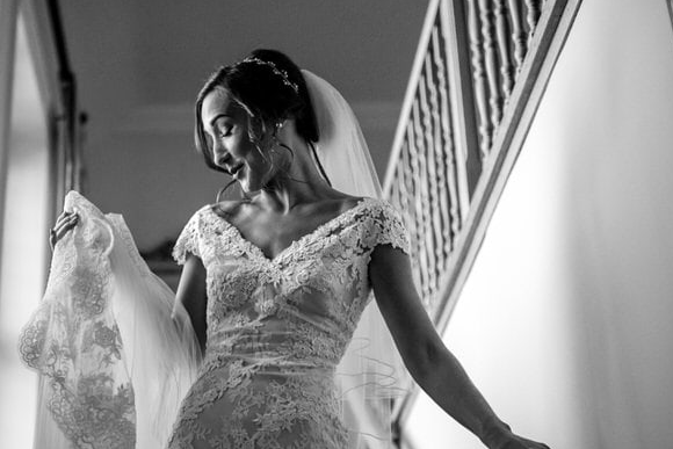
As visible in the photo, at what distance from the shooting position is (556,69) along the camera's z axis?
2.75 m

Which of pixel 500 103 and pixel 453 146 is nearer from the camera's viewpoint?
pixel 500 103

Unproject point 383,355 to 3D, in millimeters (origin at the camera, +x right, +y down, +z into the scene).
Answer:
(119, 333, 3024)

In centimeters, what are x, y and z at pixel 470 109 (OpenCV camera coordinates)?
(41, -36, 380)

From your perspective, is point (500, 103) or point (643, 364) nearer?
point (643, 364)

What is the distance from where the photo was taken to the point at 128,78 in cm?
916

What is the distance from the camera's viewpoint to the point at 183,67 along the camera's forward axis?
918cm

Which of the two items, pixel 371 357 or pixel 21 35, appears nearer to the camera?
pixel 371 357

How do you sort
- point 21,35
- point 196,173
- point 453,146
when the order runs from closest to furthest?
point 453,146, point 21,35, point 196,173

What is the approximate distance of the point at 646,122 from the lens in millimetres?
2203

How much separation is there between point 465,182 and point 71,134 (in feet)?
14.2

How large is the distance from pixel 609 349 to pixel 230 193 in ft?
5.73

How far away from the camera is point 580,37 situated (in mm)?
2586

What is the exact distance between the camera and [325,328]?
8.29 ft

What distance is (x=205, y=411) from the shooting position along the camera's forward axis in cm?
236

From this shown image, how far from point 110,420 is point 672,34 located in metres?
1.37

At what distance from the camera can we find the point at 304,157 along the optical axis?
2.91m

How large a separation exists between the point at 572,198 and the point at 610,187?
0.24 metres

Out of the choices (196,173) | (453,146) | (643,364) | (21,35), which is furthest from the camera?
(196,173)

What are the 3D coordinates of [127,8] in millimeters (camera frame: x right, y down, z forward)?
(-1464, -1507, 8328)

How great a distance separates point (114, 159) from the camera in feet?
31.9

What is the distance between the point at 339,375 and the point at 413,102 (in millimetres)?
1944

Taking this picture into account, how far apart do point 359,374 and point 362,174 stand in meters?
0.55
